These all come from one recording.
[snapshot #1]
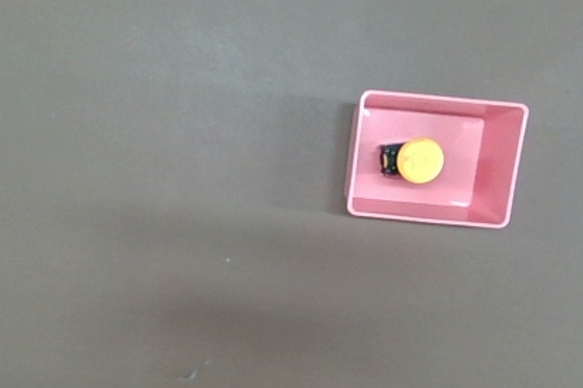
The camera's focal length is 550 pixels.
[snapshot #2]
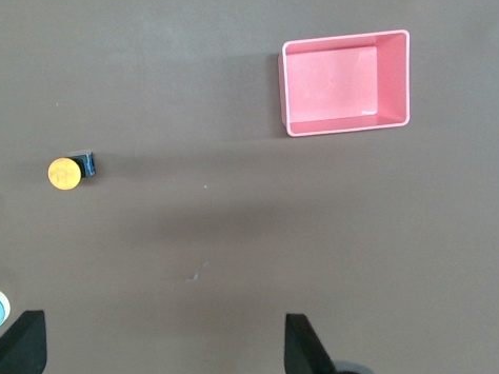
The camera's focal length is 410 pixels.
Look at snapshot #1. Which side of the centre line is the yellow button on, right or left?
right
